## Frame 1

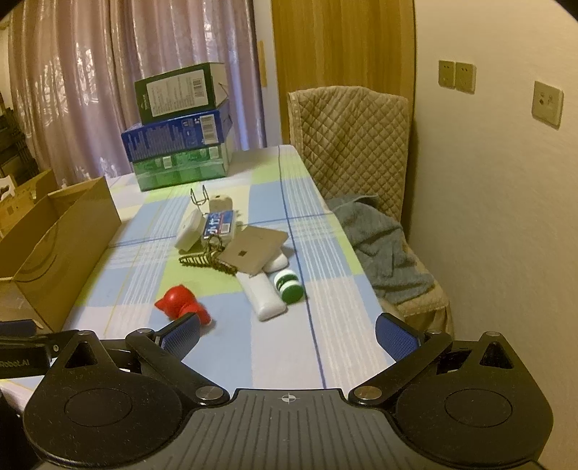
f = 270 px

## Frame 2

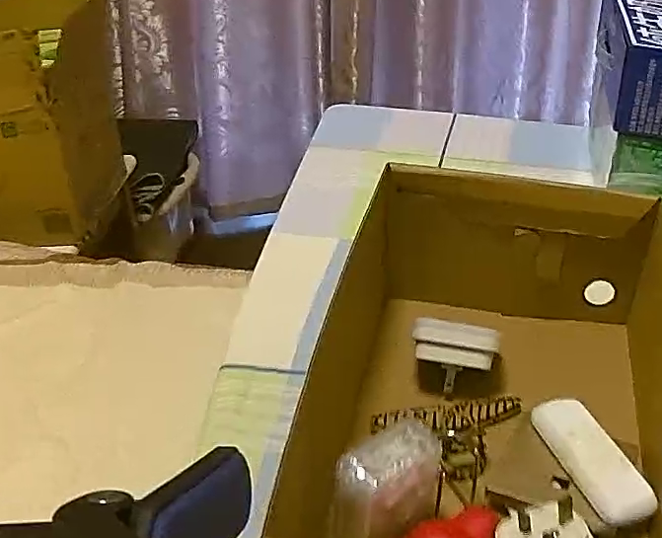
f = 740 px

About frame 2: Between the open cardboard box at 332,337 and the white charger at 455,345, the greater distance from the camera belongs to the white charger.
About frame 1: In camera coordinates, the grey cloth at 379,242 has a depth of eight hundred ten millimetres.
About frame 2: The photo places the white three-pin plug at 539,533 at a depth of three hundred ninety-three millimetres.
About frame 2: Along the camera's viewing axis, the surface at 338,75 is one thousand seven hundred thirteen millimetres out.
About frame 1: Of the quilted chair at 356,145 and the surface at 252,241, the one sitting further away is the quilted chair at 356,145.
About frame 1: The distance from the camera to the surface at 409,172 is nine hundred eighty-three millimetres.
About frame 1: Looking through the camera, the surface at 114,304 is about three hundred sixty-three millimetres away.
